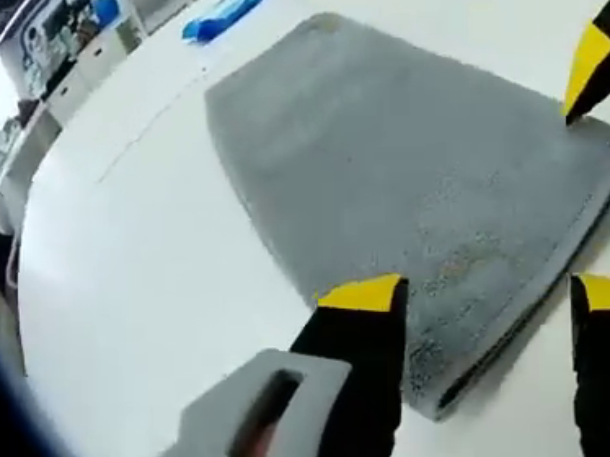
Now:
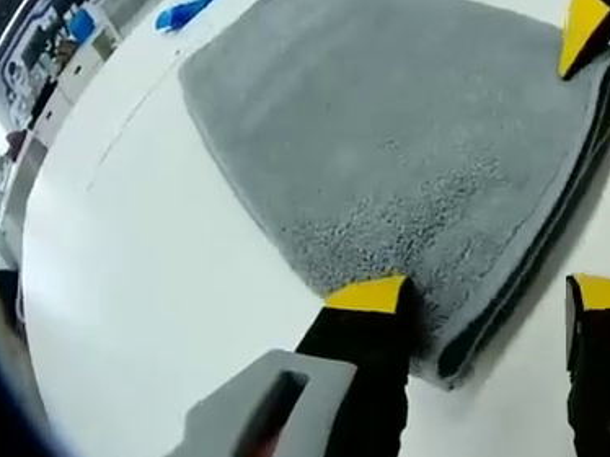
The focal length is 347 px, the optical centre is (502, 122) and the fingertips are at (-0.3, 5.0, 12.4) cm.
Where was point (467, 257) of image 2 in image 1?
[468, 315]
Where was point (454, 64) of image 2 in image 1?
[474, 133]
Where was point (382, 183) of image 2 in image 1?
[394, 238]
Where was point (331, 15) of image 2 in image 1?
[355, 63]
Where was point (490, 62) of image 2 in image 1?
[507, 135]
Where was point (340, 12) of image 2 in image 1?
[364, 61]
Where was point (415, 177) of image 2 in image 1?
[424, 237]
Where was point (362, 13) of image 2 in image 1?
[386, 66]
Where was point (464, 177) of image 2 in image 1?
[468, 245]
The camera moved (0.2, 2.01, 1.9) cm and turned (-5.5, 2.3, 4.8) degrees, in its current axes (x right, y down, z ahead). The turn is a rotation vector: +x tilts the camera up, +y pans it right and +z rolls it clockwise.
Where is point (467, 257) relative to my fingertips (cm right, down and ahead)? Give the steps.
Same point in image 1: (468, 315)
Lens distortion: too large to triangulate
Estimated depth ~ 11.7 cm
Right of the camera ~ -1.2 cm
Down from the camera ~ 4.9 cm
Offset = (right, down, depth) - fingertips = (-1.2, 4.9, 11.7) - (-0.3, 5.0, 12.4) = (-0.9, -0.1, -0.7) cm
Between the fingers? yes
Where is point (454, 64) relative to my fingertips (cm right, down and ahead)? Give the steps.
Same point in image 1: (474, 133)
Lens distortion: small
Corrected for the turn = (474, 133) rotated by (5.5, -2.3, -4.8) degrees = (460, 103)
Parallax in y = 103 - 64 = 39 px
Pixels from centre = 103 - 122 = -19 px
Depth = (focal length * move down - pixels from centre * move ahead) / parallax = (347 * 2.01 - (-19) * 1.9) / 39 = (697.47 - (-36.1)) / 39 = 733.57 / 39 = 18.8 cm
Right of the camera = (x - centre x) * depth / focal length = (454 - 502) * 18.8 / 347 = -2.6 cm
Down from the camera = (y - centre y) * depth / focal length = (64 - 122) * 18.8 / 347 = -3.1 cm
Offset = (right, down, depth) - fingertips = (-2.6, -3.1, 18.8) - (-0.3, 5.0, 12.4) = (-2.3, -8.1, 6.4) cm
Between the fingers? no
